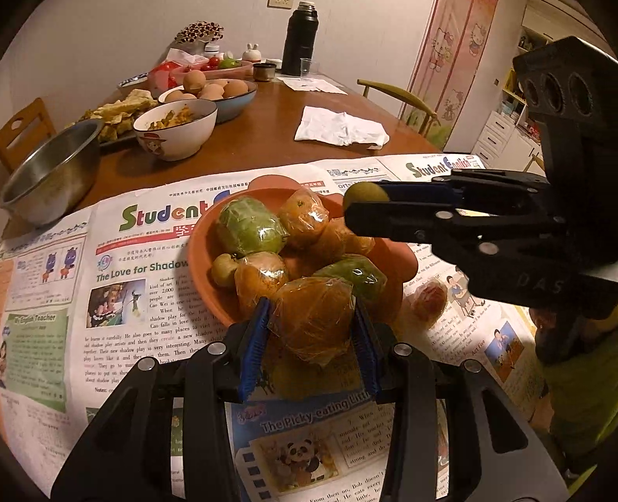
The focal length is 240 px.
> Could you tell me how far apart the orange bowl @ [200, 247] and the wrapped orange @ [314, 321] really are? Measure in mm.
~107 millimeters.
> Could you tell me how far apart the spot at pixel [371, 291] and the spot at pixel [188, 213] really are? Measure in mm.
~169 millimeters.
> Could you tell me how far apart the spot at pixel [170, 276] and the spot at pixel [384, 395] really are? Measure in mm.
~162 millimeters.
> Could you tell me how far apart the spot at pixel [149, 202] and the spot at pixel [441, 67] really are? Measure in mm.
~2043 millimeters.
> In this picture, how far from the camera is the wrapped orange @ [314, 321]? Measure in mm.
~97 millimeters.
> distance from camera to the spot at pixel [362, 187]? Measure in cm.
~12.3 centimeters.
